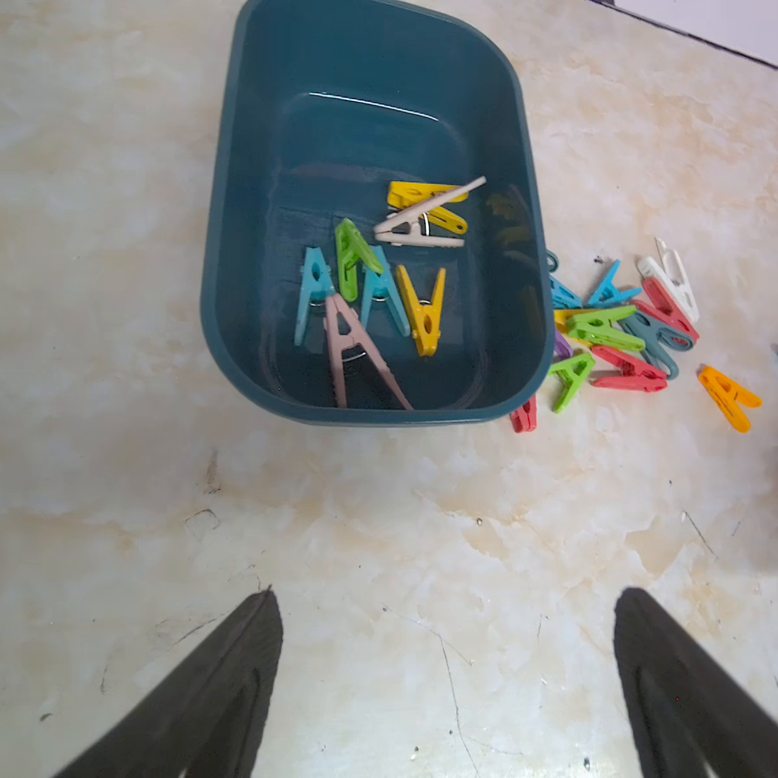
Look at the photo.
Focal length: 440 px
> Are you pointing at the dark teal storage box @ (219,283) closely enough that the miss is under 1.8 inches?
No
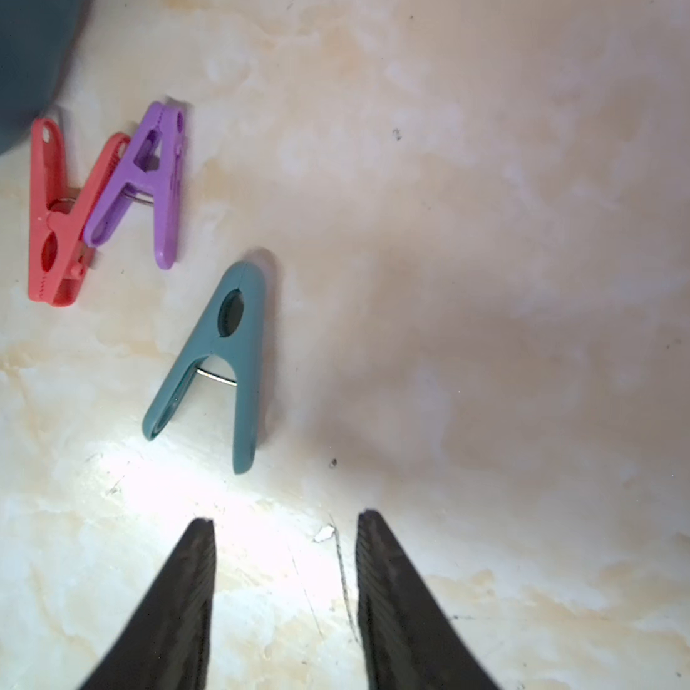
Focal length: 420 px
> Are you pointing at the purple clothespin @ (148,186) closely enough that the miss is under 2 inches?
No
